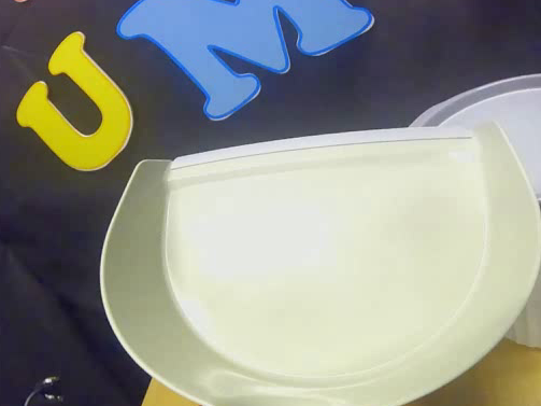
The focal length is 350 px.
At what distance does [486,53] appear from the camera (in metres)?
0.504

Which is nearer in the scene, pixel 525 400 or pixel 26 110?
pixel 525 400

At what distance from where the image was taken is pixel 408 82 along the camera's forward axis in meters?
0.573

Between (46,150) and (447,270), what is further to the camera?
(46,150)

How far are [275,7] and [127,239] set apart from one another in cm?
57.0

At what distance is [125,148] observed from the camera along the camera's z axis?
703mm

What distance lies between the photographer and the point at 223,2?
0.538m

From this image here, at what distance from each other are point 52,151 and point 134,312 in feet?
2.486

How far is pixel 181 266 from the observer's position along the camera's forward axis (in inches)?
6.72

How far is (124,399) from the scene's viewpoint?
2.628ft

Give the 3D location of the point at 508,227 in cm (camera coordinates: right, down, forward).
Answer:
(9.9, 0.8, 11.9)

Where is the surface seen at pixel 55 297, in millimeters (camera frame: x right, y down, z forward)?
(-628, 289, 823)

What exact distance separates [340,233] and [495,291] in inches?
3.02

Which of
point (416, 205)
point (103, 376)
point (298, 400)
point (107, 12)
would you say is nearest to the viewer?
point (298, 400)

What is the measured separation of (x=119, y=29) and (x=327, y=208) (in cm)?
66.6

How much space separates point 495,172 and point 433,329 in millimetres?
87

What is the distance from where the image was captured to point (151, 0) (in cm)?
53.4

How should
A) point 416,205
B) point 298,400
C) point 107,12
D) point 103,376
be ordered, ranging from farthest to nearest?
1. point 103,376
2. point 107,12
3. point 416,205
4. point 298,400

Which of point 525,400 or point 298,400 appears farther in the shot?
point 525,400

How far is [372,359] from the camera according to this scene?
128 millimetres

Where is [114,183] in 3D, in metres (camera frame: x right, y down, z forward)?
(-0.359, -0.060, 0.740)

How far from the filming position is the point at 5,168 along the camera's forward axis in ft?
2.387

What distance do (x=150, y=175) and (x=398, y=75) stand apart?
54.9 cm
